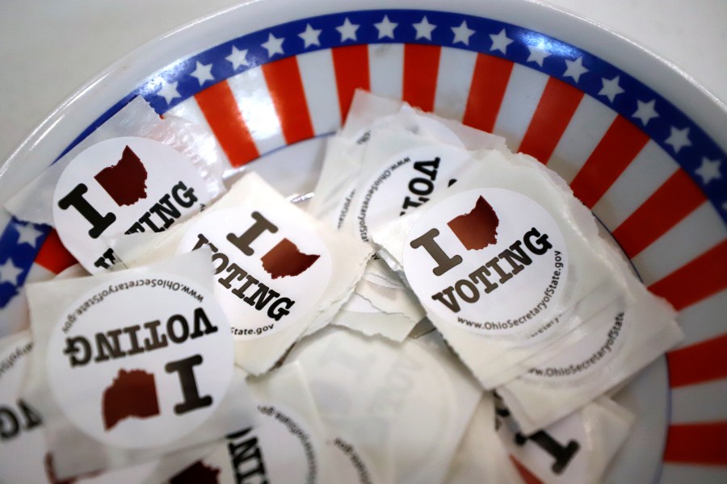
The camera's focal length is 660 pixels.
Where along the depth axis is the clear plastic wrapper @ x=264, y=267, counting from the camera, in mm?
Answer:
Approx. 189 millimeters.
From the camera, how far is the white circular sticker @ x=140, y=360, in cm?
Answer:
Approx. 17.2 centimeters.
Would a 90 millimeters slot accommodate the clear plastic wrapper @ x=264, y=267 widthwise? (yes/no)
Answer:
Yes.
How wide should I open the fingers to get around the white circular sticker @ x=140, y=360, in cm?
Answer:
Approx. 4.9 centimeters.
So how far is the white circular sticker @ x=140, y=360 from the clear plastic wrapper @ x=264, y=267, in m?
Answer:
Approx. 0.042 meters.
